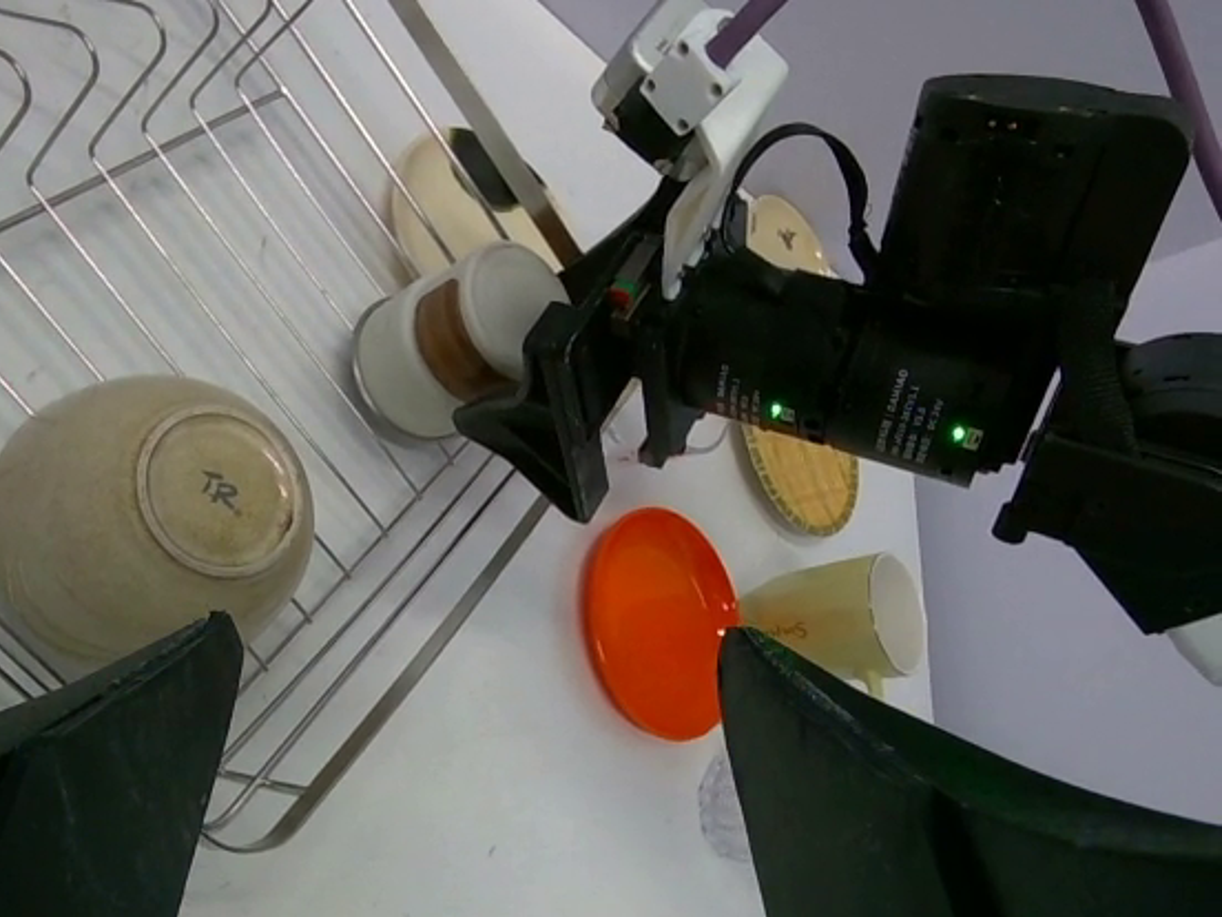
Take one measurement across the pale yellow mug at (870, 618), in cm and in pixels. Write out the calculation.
True span ≈ 10.0 cm
Endpoints: (790, 574), (924, 648)
Apparent span = √((924 - 790)² + (648 - 574)²) = 153 px
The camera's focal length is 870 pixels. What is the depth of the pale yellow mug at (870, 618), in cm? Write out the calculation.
Distance from the camera = focal length · true span / apparent span = 870 · 10.0 / 153 = 56.9 cm
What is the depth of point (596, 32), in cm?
65.3
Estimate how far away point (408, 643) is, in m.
0.440
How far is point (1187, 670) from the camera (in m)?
0.731
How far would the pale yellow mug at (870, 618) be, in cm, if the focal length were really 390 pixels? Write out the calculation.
Distance from the camera = focal length · true span / apparent span = 390 · 10.0 / 153 = 25.5 cm
